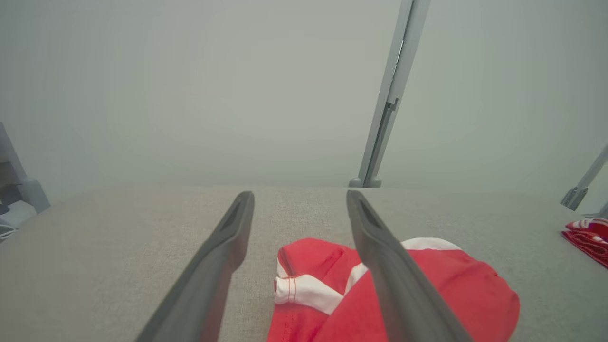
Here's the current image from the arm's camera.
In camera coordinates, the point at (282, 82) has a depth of 60.6 centimeters.
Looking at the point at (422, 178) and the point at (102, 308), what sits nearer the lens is the point at (102, 308).
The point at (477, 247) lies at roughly 34.8 centimeters from the camera.
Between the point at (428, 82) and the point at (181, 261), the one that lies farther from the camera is the point at (428, 82).
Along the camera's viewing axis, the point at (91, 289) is 22.8 centimeters out.
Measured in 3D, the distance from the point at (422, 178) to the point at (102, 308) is 89.4 centimeters.
